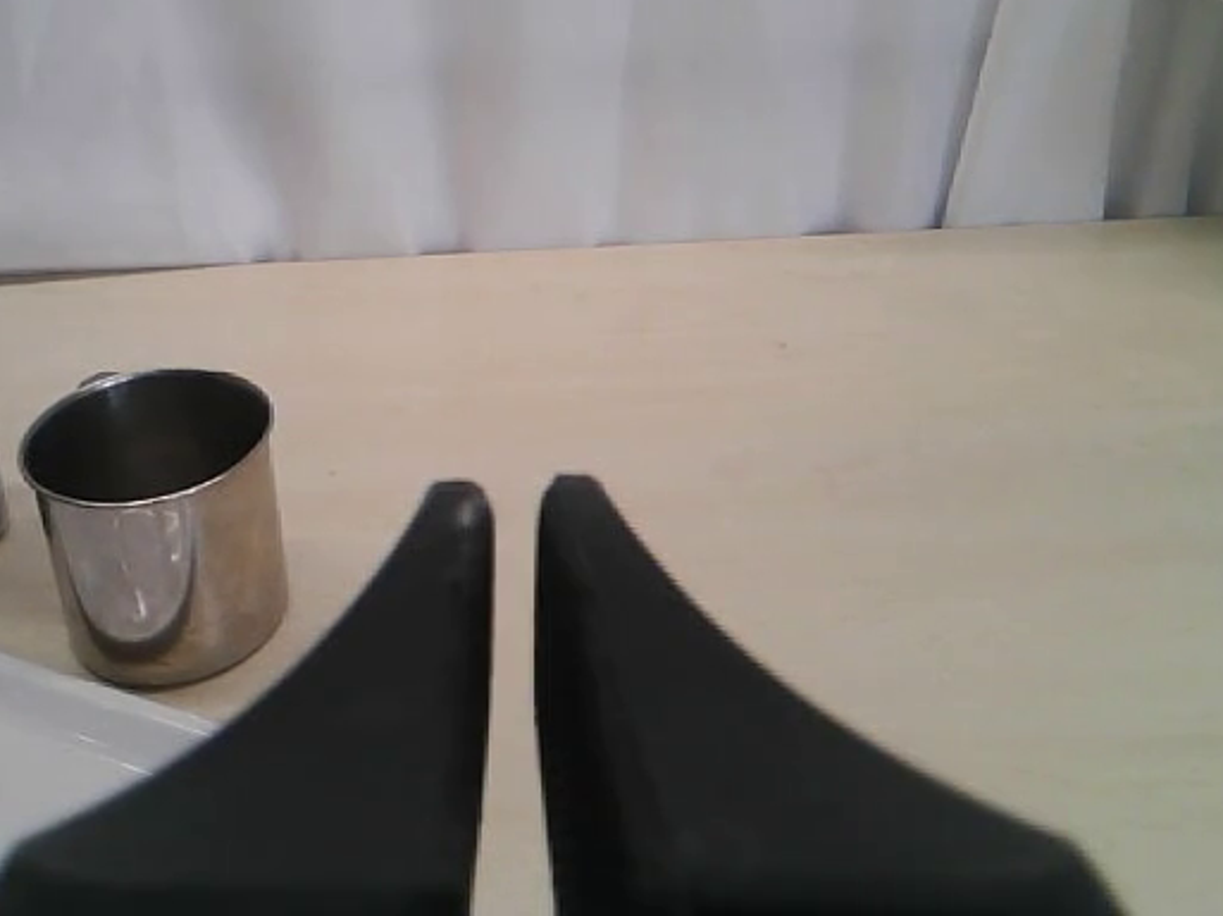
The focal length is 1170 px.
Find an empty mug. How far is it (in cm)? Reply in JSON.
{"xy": [160, 530], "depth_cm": 37.2}
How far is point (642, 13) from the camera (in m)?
0.67
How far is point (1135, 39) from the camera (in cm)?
69.7
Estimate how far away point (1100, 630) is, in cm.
42.2
